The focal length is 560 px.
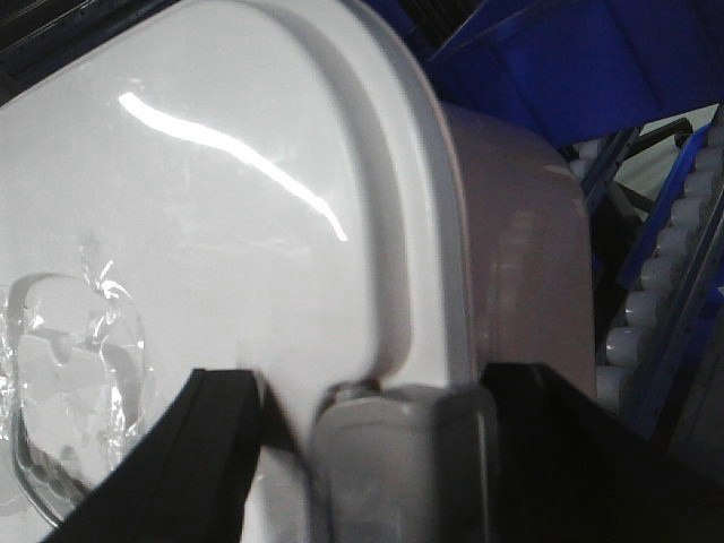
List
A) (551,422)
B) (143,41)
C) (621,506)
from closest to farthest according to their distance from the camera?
(621,506) → (551,422) → (143,41)

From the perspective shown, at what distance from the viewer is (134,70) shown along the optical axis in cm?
12.8

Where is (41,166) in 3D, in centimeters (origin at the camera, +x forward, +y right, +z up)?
(15.5, -8.8, 2.4)

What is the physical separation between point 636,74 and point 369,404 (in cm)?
56.8

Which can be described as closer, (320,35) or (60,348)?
(320,35)

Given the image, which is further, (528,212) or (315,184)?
(528,212)

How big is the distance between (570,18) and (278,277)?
1.770 ft

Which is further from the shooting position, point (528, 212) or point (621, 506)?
point (528, 212)

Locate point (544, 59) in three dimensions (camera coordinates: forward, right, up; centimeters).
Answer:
(59.9, 19.4, 20.6)

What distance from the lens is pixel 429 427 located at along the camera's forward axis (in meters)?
0.083

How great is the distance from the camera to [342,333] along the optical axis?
0.099 m

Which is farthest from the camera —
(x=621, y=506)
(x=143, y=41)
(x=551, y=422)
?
(x=143, y=41)

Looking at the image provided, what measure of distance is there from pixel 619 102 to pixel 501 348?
0.522 metres

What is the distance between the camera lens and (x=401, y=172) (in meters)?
0.100

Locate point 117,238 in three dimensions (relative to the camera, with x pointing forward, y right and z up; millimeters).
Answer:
(138, -60, 4)

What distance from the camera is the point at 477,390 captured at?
3.56 inches

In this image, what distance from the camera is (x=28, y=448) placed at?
0.161 meters

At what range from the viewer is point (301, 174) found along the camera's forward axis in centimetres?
10.3

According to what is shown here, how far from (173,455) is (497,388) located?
0.057 meters

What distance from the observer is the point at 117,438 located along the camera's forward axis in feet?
0.459

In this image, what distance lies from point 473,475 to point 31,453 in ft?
0.444

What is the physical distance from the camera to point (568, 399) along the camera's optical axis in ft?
0.317

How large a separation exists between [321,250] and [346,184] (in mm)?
13
